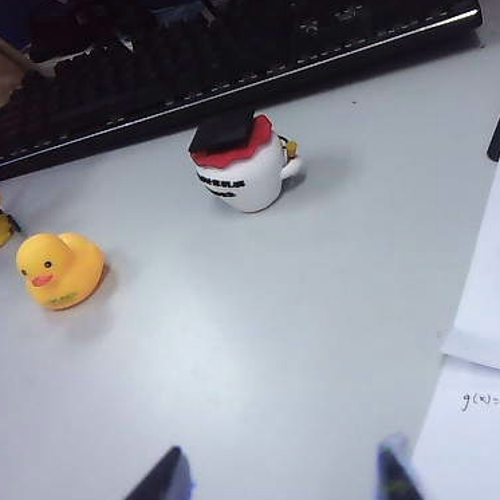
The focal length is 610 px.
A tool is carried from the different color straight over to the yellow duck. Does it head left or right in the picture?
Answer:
Left.
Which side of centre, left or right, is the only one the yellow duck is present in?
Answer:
Left.
